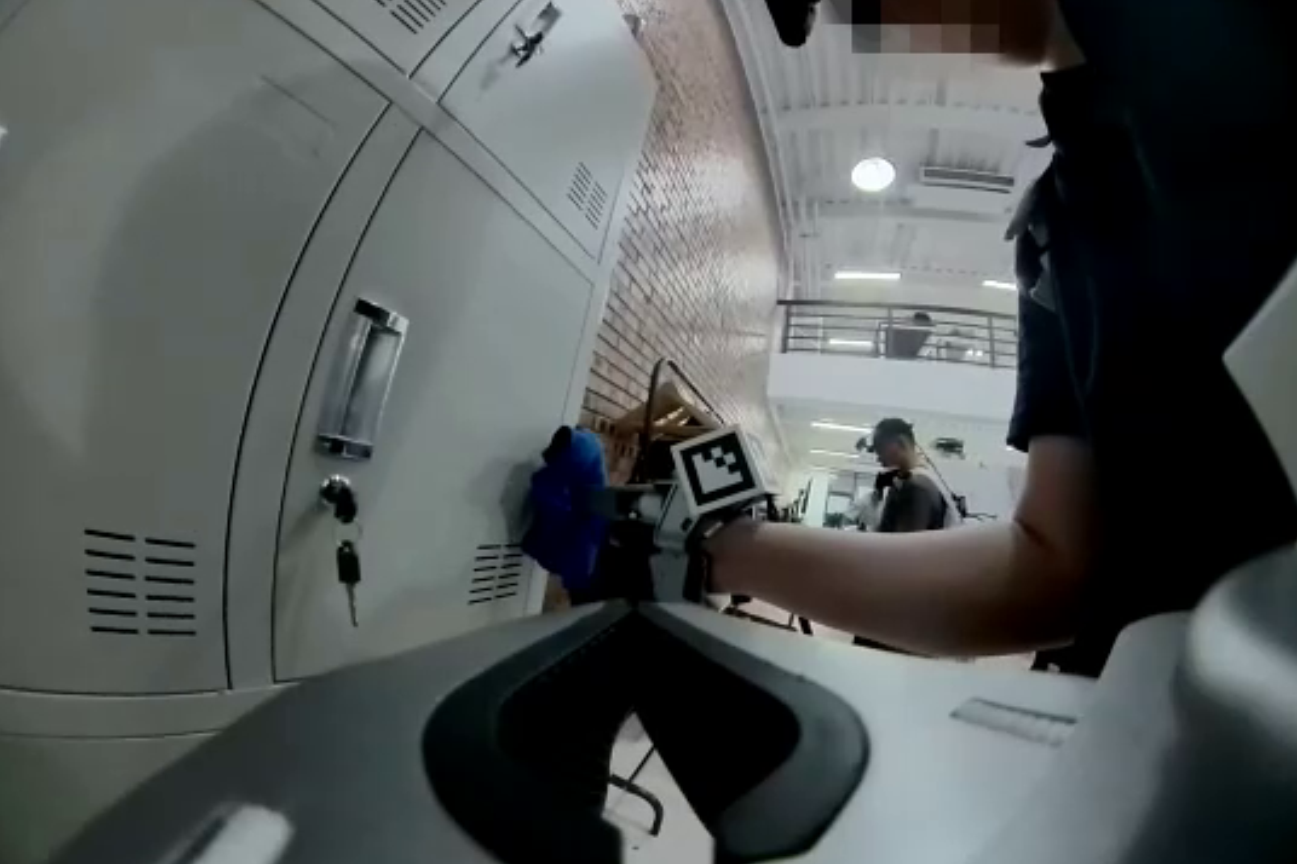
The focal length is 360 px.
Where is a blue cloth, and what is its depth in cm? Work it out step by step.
Pixel: (562, 538)
Edges: (560, 575), (578, 429)
Size in the image = √((578 - 560)² + (575 - 429)²) = 147 px
Physical size ≈ 15.2 cm
Distance = focal length × physical size / size in the image = 360 × 15.2 / 147 = 37.2 cm
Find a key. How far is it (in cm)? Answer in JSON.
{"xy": [347, 560], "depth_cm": 19.5}
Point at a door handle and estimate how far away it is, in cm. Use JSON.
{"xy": [373, 337], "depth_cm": 22.0}
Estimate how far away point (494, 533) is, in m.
0.342
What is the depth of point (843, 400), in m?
4.192
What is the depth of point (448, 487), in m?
0.290
